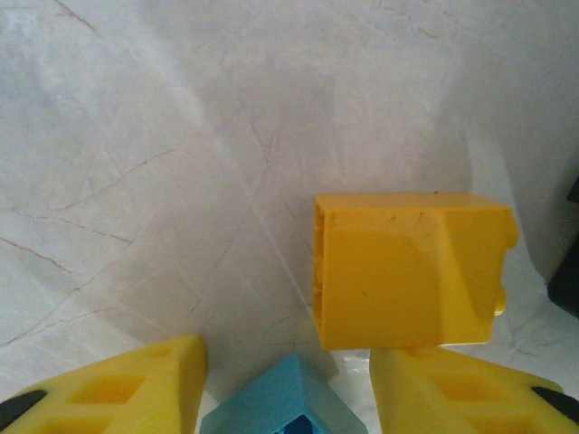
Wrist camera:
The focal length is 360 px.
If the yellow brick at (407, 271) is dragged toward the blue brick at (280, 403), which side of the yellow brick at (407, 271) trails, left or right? right
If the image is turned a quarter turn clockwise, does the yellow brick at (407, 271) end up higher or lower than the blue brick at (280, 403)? lower
